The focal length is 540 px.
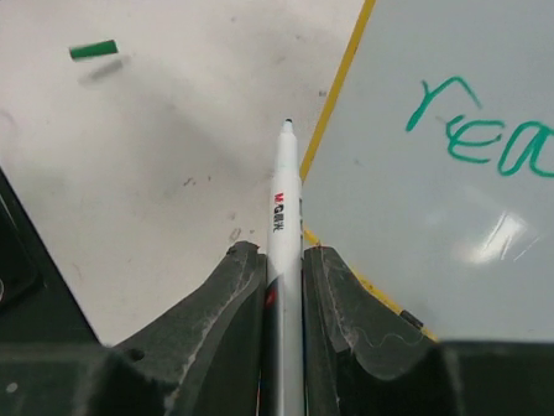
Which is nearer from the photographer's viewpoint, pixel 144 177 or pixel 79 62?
pixel 144 177

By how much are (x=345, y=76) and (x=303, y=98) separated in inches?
5.49

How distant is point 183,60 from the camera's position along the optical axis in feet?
1.580

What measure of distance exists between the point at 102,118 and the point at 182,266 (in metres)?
0.170

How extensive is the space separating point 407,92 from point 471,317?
0.119 metres

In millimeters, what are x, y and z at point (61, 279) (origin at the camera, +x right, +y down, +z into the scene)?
(-146, 48, 370)

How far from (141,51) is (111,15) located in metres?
0.074

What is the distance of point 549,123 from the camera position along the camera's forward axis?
22.8 centimetres

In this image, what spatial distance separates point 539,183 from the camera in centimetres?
23.5

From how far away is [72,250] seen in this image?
1.255 ft

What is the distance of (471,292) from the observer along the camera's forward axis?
26.7 cm

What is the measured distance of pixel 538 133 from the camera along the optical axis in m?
0.232

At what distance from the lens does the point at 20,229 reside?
1.309 ft

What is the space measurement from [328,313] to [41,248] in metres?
0.344

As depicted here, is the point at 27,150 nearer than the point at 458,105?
No

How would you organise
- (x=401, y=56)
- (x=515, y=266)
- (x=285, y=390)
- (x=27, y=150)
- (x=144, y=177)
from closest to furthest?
1. (x=285, y=390)
2. (x=515, y=266)
3. (x=401, y=56)
4. (x=144, y=177)
5. (x=27, y=150)

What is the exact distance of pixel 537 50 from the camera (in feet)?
0.744

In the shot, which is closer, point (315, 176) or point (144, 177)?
point (315, 176)

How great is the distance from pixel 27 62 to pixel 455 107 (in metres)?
0.422

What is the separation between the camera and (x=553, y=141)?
9.00 inches

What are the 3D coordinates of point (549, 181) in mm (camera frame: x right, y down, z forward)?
(121, -12, 232)

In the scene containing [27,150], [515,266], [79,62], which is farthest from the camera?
[79,62]

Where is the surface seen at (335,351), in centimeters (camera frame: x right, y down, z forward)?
(0.8, 2.0, 7.6)
